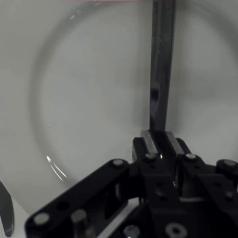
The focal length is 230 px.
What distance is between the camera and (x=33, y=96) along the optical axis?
0.625ft

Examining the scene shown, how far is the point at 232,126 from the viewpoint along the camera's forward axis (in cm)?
17.2

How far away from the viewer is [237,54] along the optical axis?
0.527 ft

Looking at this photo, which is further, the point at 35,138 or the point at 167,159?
the point at 35,138

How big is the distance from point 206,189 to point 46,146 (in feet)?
0.481

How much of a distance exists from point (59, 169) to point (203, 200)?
14.1 cm

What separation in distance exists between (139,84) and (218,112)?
63 millimetres

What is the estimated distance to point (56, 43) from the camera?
180mm

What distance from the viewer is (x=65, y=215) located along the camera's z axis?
0.082 metres

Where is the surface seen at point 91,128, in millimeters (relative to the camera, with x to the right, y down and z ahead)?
(-24, 8, 192)

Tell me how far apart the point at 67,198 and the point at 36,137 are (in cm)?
11.8

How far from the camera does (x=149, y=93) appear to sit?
0.178 m

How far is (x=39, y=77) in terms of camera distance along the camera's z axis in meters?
0.188

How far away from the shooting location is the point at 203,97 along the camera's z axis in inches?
6.76

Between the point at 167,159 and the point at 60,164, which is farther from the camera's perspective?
the point at 60,164

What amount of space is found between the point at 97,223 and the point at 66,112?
11.2 centimetres

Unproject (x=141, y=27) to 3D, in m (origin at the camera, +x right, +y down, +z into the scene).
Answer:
(0.017, -0.068, 0.169)

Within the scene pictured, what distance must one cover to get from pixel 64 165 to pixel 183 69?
129mm

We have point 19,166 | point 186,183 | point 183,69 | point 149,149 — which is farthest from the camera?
point 19,166

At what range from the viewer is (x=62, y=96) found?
0.623 feet

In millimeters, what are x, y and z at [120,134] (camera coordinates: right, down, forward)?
(1, 13, 189)

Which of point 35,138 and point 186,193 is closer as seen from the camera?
point 186,193

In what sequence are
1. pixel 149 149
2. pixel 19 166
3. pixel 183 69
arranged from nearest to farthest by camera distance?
pixel 149 149, pixel 183 69, pixel 19 166
